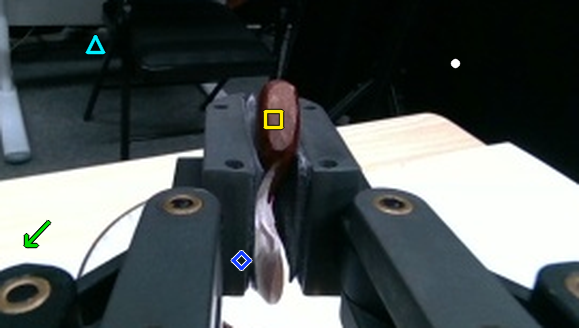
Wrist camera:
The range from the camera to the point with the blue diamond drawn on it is 8.6 cm.
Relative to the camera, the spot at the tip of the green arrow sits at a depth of 30.3 cm.
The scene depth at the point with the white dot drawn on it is 124.6 cm.
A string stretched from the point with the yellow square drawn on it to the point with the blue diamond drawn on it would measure 2.9 cm.
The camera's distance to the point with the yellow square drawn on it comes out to 9.7 cm.
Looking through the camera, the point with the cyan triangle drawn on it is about 189.8 cm away.
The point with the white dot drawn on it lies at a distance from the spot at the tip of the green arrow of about 116.4 cm.
